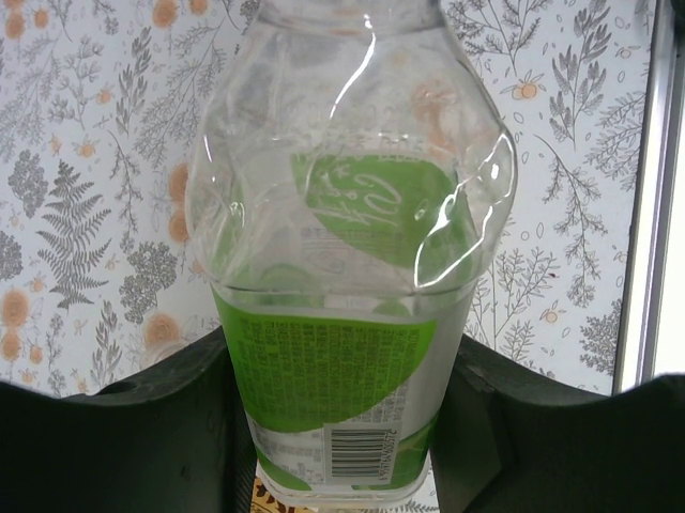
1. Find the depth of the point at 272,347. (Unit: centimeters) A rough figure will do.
8 cm.
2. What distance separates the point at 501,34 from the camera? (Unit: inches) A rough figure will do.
Maybe 13 in.
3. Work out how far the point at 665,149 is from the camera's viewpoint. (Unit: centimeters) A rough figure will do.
29 cm from the camera.
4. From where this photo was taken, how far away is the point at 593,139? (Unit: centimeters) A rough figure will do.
About 30 cm.
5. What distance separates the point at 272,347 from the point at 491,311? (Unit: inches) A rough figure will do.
About 11 in apart.
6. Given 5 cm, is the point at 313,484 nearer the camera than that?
no
